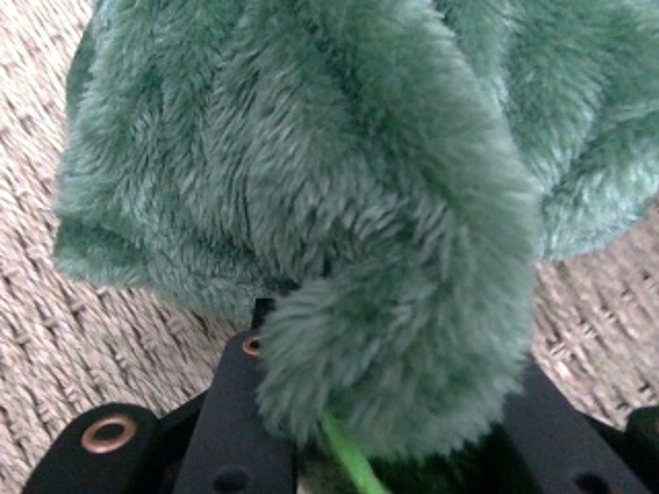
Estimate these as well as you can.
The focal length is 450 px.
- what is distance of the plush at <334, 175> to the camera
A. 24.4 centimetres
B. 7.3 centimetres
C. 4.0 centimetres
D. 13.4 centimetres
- B. 7.3 centimetres
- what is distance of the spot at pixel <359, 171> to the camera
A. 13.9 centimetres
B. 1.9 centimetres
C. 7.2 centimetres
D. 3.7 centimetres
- C. 7.2 centimetres
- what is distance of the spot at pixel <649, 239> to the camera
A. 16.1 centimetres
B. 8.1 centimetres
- A. 16.1 centimetres
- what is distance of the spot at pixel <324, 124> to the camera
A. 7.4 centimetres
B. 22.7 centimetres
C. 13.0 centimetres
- A. 7.4 centimetres
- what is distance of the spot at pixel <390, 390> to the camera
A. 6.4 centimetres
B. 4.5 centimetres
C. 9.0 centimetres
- A. 6.4 centimetres
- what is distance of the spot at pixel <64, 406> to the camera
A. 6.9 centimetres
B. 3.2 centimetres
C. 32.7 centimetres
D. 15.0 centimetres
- D. 15.0 centimetres
